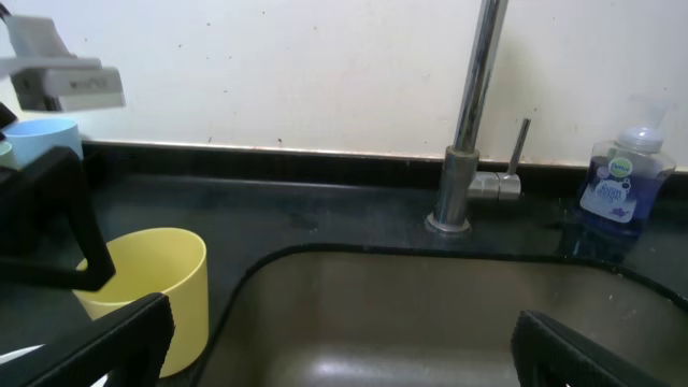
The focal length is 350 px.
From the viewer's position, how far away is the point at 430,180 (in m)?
0.475

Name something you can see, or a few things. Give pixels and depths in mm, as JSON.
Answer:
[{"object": "soap bottle", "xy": [624, 183], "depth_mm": 389}, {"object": "faucet", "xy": [473, 119], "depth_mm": 355}]

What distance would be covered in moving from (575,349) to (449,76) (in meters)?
0.417

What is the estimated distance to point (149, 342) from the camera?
0.283ft

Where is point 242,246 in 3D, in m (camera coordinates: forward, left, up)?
(0.357, 0.104, -0.050)

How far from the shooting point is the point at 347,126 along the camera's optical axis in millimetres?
471

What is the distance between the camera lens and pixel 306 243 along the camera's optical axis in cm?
36.3

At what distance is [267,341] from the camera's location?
0.331 m

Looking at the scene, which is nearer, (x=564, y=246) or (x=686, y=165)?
(x=564, y=246)

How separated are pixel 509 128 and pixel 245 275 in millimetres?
377

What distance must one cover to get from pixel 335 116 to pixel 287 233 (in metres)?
0.177

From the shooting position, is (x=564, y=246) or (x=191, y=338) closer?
(x=191, y=338)

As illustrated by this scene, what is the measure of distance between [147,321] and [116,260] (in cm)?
18.2

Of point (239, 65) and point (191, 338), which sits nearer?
point (191, 338)

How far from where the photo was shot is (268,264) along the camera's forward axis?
1.095ft

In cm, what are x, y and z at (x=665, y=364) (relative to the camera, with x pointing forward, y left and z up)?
(31.3, -28.8, -15.0)

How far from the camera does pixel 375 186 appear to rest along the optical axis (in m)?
0.480

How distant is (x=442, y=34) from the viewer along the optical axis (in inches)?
16.44
